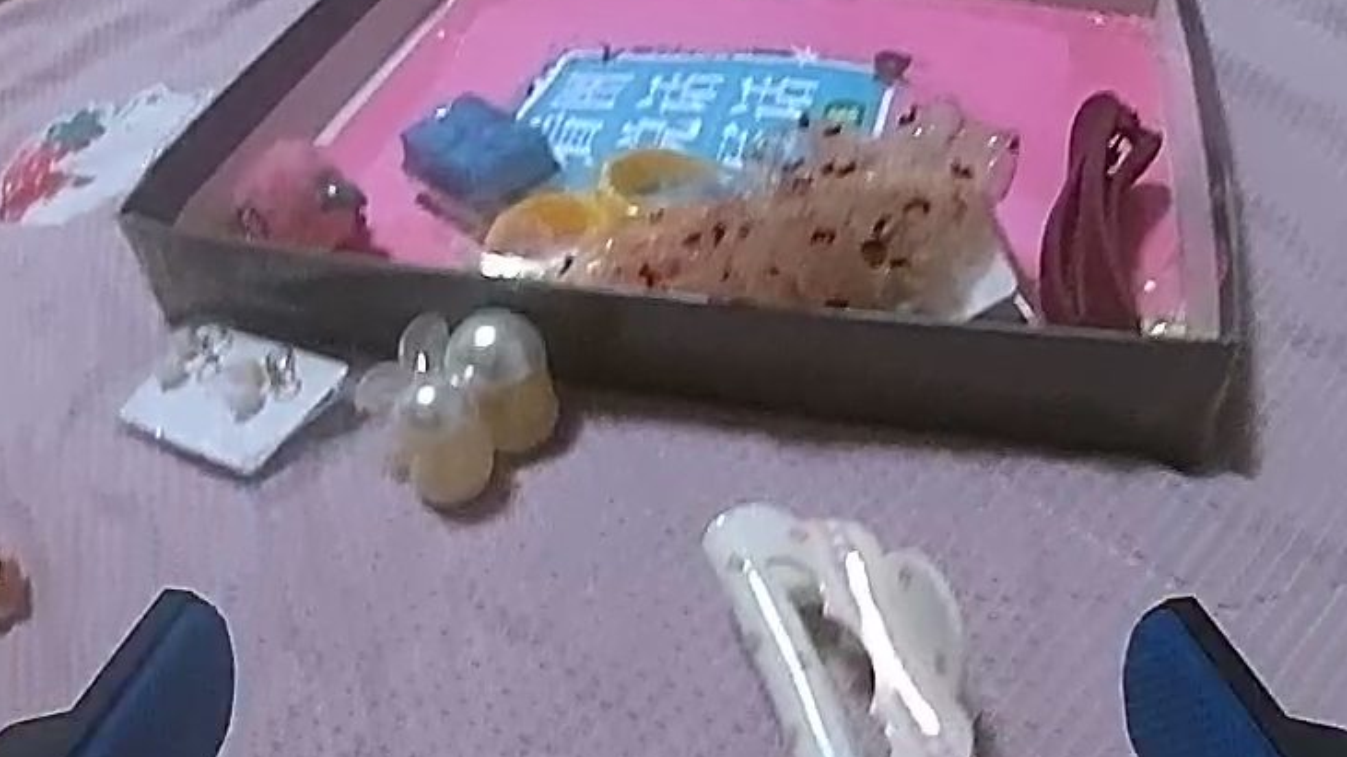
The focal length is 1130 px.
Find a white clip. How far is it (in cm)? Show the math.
Location: (804, 581)
Opposite edges: (774, 712), (964, 637)
Size in pixels = sqrt((964 - 774)^2 + (712 - 637)^2) = 204 px
Real size: about 3.7 cm
Depth = focal length * real size / size in pixels = 1130 * 3.7 / 204 = 20.5 cm
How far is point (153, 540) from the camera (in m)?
0.26
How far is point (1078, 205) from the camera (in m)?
0.28
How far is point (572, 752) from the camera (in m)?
0.21
